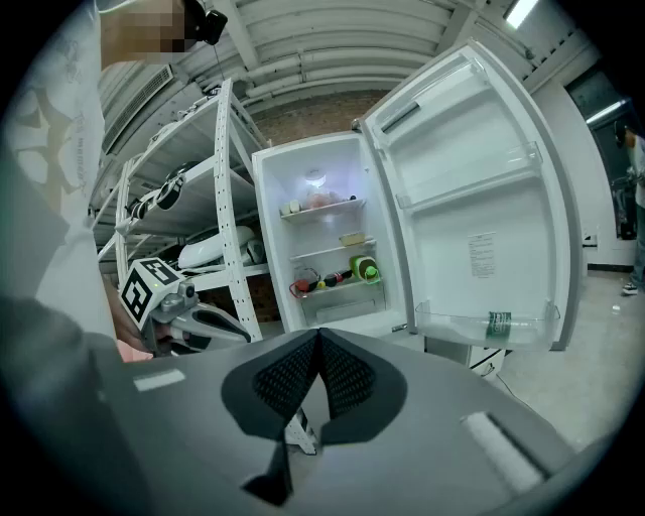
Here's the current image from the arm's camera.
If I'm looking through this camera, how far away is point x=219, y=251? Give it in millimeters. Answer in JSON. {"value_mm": 530}
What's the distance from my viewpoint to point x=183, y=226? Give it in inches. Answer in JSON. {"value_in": 32.2}
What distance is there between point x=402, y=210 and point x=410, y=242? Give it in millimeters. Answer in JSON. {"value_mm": 99}
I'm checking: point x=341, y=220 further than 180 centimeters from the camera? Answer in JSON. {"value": false}
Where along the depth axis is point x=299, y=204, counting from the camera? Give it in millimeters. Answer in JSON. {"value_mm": 687}
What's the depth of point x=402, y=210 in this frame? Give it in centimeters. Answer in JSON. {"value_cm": 41.4}
